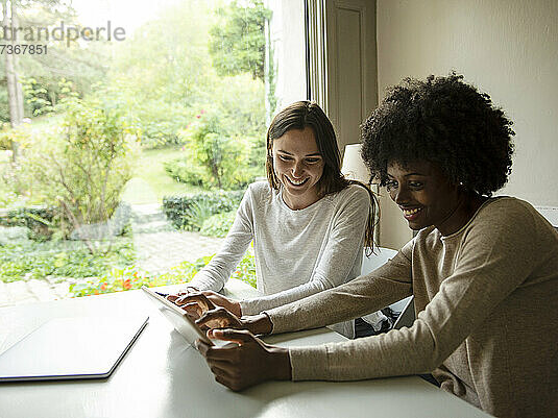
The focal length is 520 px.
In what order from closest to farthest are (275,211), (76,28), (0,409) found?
(0,409), (275,211), (76,28)

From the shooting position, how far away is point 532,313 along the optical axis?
1044 mm

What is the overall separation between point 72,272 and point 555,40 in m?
2.64

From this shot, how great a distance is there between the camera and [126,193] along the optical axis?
9.96 ft

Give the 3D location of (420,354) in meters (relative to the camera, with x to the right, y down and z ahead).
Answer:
(0.26, 0.27, 0.96)

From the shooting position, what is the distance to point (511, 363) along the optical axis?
1.04 meters

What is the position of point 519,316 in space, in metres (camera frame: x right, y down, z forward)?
(0.48, 0.22, 1.04)

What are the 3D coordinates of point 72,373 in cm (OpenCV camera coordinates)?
(-41, 33, 105)

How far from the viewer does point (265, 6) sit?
3.32 m

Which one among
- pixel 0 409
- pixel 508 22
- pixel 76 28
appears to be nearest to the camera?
pixel 0 409

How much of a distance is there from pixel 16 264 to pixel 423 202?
7.94ft

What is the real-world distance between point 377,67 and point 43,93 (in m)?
1.92

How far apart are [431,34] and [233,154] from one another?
4.45 ft

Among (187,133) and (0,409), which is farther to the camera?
(187,133)

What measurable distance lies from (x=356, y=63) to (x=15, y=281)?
91.1 inches

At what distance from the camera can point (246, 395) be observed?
0.95 meters

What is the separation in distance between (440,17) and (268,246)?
1604 millimetres

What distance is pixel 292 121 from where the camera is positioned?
1754 mm

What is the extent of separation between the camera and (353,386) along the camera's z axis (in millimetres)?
961

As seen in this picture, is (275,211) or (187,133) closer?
(275,211)

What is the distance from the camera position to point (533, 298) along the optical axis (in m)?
1.04

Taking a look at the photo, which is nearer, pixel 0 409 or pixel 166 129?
pixel 0 409

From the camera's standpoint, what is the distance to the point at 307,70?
324 cm
